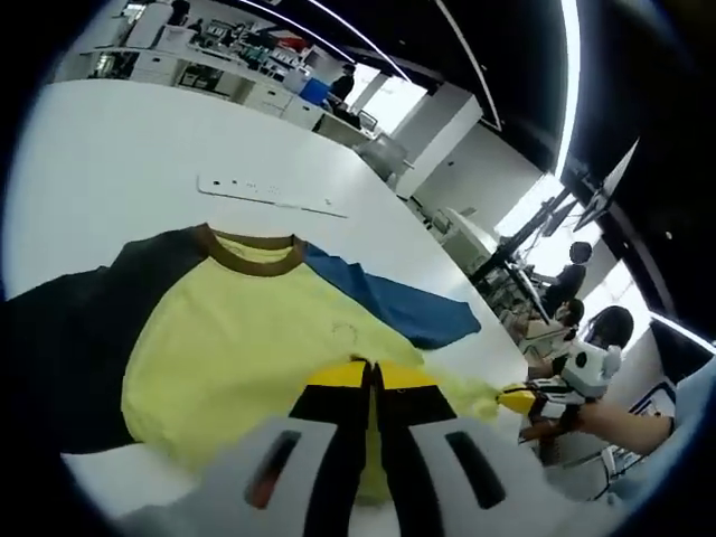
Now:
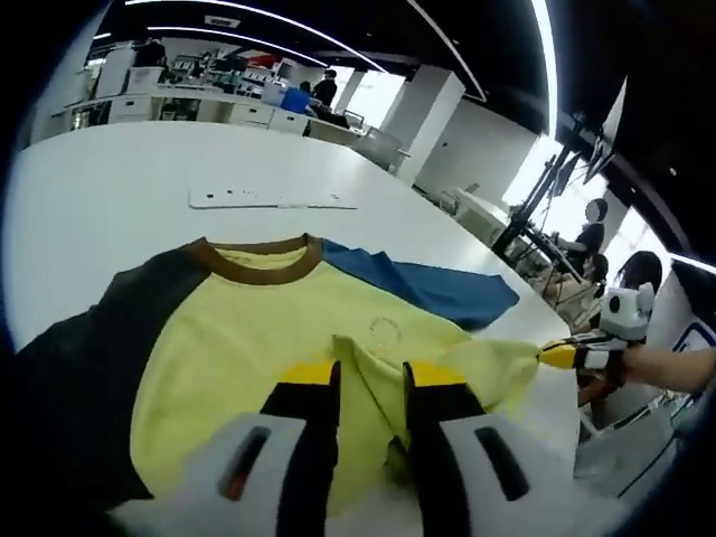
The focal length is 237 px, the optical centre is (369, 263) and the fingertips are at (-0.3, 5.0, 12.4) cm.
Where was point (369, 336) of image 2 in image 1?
[331, 336]
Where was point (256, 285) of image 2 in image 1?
[244, 274]
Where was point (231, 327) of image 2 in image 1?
[219, 307]
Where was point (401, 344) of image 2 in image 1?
[356, 348]
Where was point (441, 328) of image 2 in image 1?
[395, 341]
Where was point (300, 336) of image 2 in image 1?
[275, 325]
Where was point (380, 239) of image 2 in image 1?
[360, 251]
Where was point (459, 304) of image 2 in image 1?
[417, 323]
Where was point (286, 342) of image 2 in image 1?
[262, 329]
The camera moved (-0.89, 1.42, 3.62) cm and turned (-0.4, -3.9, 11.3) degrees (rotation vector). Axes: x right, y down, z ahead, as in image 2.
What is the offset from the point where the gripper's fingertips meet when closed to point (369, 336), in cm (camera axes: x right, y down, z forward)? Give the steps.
Match in image 1: (331, 336)
Lens distortion: small
With the camera's turn undone = (331, 336) rotated by (0.4, 3.9, -11.3) degrees = (362, 338)
Disparity in x = 362 − 369 = -7 px, too small to triangulate
Depth by eye ≈ 20.0 cm
Right of the camera ≈ 0.1 cm
Down from the camera ≈ 6.4 cm
From the fingertips = (right, down, depth) − fingertips = (0.1, 6.4, 20.0) − (-0.3, 5.0, 12.4) = (0.4, 1.4, 7.6) cm
Would closing now pinch that exact spot? no
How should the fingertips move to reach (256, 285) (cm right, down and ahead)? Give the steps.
Match in image 1: (244, 274)
Lens distortion: too large to triangulate
Depth by eye ≈ 18.6 cm
Right of the camera ≈ -9.6 cm
Down from the camera ≈ 1.9 cm
From the fingertips = (right, down, depth) − fingertips = (-9.6, 1.9, 18.6) − (-0.3, 5.0, 12.4) = (-9.3, -3.1, 6.2) cm
Would closing now pinch that exact spot? no
